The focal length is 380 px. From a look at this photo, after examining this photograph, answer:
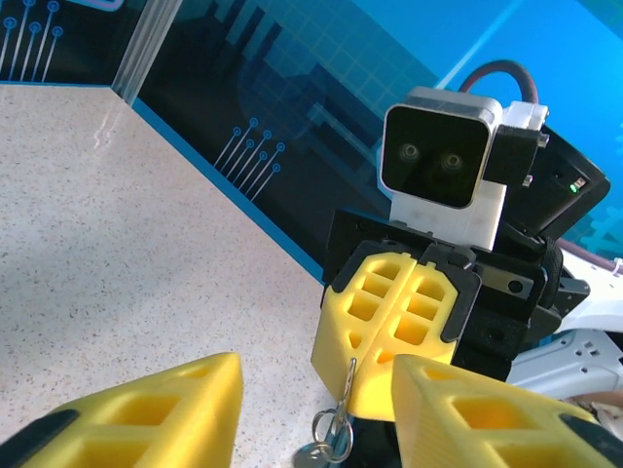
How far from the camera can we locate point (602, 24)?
1.789 feet

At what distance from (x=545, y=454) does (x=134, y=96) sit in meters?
0.918

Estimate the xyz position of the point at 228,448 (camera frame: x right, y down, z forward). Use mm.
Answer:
(-18, 46, 80)

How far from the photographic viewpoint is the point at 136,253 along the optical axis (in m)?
0.511

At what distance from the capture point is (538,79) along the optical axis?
0.588 metres

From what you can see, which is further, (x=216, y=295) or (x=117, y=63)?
(x=117, y=63)

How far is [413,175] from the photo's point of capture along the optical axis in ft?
0.553

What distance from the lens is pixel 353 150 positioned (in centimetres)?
71.3

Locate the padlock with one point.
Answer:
(316, 453)

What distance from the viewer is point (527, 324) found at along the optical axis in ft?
0.553

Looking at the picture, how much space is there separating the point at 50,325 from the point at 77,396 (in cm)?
8.0

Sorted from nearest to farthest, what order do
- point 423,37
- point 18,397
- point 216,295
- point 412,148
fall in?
point 412,148
point 18,397
point 216,295
point 423,37

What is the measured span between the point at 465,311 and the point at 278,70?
2.208 feet

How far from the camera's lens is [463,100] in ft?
0.494

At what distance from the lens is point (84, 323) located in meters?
0.402

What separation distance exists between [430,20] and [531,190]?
50.8cm

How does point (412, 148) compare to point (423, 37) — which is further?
point (423, 37)

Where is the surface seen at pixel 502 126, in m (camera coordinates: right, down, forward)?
(0.074, -0.042, 0.146)
